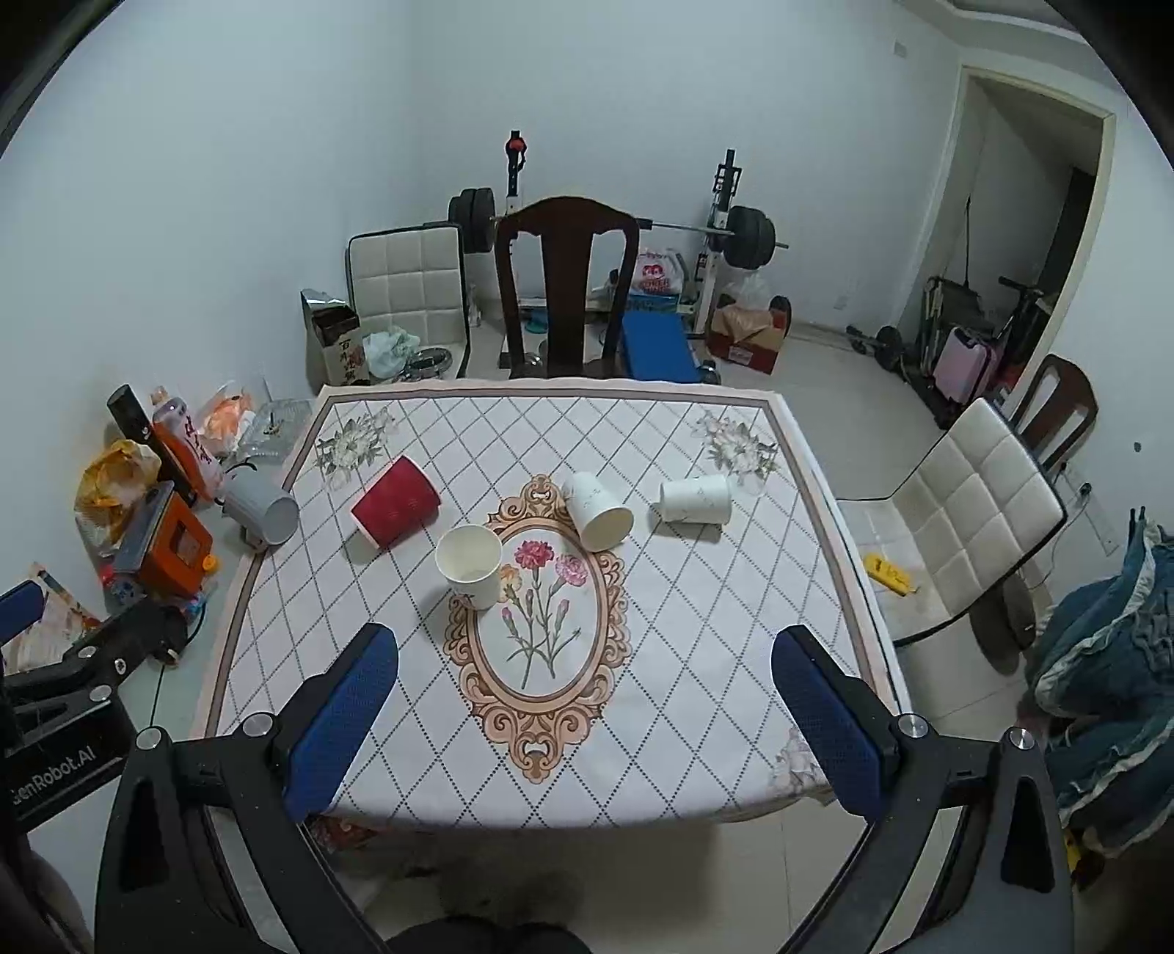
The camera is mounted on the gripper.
<question>What's the camera's distance to the white cup located at (598, 511)? Measure in inches. Roughly is fine.</question>
<answer>22</answer>
<question>Find which of the desk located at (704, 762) and the red cup located at (395, 502) lies farther from the camera.</question>
<answer>red cup</answer>
<question>Tell me how long the white cup located at (598, 511) is, end to end. Measure in inches. Roughly is fine.</question>
<answer>4</answer>
<question>Tell me if the white cup located at (598, 511) is wider than 5 in. (yes/no)</question>
<answer>no</answer>
